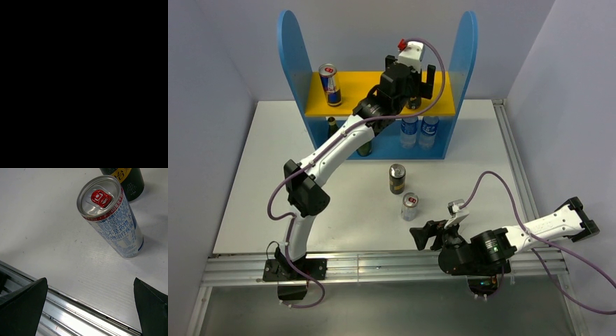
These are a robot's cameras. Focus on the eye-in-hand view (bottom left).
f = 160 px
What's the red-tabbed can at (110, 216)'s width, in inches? ~1.9 inches
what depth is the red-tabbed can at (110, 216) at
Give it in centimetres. ~16.1 centimetres
